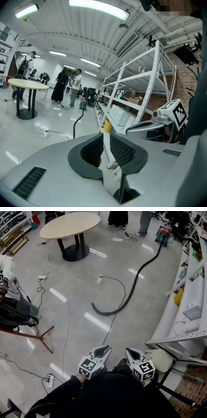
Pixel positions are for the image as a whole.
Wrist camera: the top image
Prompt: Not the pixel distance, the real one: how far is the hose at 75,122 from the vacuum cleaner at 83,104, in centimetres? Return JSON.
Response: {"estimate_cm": 134.9}

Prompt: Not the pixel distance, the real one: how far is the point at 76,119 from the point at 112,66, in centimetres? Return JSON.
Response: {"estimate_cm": 372.2}

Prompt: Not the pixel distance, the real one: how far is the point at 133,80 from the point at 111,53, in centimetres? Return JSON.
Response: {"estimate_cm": 199.5}

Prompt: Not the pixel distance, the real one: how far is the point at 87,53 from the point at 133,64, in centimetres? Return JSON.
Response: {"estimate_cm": 308.9}

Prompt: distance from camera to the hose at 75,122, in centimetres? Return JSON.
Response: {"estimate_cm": 166.7}

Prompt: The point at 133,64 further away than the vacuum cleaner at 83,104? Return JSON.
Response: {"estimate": false}

